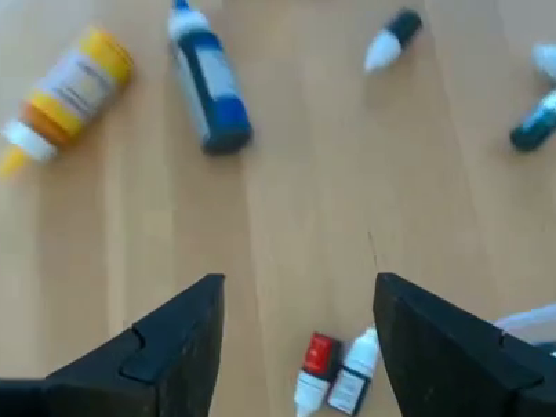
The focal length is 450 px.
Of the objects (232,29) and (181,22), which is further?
(232,29)

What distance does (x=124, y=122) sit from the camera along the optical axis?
310 millimetres

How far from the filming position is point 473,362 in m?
0.068

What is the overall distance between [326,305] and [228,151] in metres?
0.117

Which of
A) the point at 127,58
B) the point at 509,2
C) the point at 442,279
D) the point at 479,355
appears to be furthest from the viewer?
the point at 509,2

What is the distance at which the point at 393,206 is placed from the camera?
28.8cm

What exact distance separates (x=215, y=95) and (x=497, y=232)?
7.57 inches

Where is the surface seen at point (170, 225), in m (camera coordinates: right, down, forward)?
(-0.071, 0.011, 0.289)

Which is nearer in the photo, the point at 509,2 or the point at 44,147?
the point at 44,147

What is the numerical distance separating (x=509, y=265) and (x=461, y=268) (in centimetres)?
2.8

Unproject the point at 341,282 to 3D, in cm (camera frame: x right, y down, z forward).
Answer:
(3.8, 4.5, 27.6)

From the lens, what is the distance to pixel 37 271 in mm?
282

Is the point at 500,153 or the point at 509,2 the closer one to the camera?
the point at 500,153

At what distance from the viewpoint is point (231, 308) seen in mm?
273

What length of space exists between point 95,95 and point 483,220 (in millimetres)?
263

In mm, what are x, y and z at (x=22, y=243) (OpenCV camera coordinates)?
(-172, 24, 288)

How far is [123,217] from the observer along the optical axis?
29.1 cm

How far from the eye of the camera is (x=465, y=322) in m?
0.080

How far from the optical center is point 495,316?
26.8 cm

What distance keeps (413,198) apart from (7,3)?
0.343m

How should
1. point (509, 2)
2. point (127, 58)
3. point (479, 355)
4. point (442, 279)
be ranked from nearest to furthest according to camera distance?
point (479, 355) → point (442, 279) → point (127, 58) → point (509, 2)

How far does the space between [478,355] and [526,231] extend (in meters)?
0.246

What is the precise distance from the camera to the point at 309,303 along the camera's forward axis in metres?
0.272
